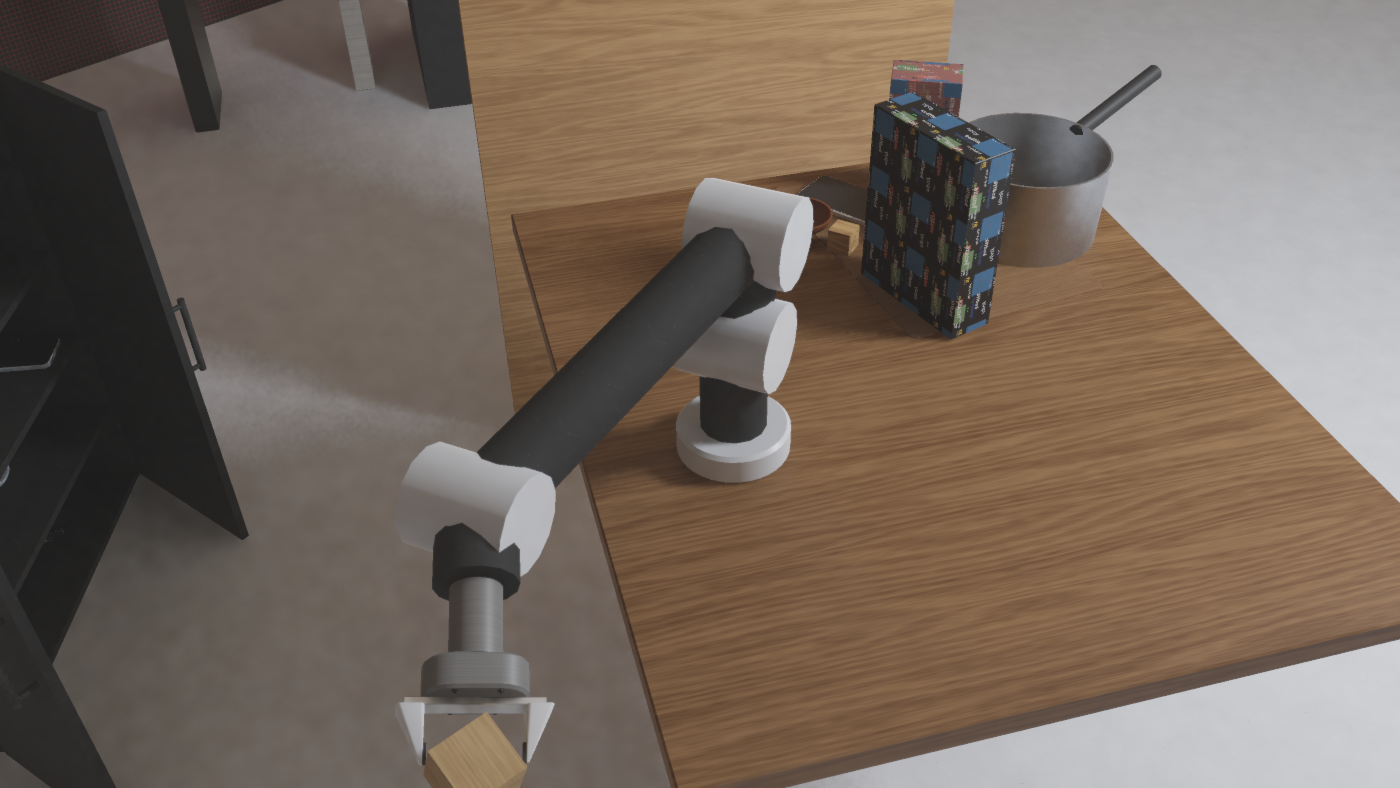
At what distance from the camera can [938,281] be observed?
4.774 ft

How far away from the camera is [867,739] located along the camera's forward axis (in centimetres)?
104.8

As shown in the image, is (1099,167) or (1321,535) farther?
(1099,167)

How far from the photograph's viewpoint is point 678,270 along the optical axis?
1.143 metres

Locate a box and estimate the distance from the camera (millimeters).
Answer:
[935,212], 1415 millimeters

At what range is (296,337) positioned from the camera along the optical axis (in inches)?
103.30

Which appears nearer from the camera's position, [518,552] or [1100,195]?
[518,552]

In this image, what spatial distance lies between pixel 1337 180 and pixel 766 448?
7.855 feet

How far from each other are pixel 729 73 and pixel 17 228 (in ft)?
3.745

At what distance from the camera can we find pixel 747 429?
1278 mm

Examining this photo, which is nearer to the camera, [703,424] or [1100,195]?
[703,424]

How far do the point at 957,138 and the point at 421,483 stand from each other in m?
0.707

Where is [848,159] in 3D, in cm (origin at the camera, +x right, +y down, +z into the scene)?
(25.8, -40.8, 220.0)

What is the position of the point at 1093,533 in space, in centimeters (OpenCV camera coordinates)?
(38.3, 13.6, 122.9)

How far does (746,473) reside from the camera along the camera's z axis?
128.0 cm

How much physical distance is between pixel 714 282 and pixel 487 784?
0.480 metres

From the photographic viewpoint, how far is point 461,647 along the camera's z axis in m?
0.962

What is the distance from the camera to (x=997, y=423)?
1.359m
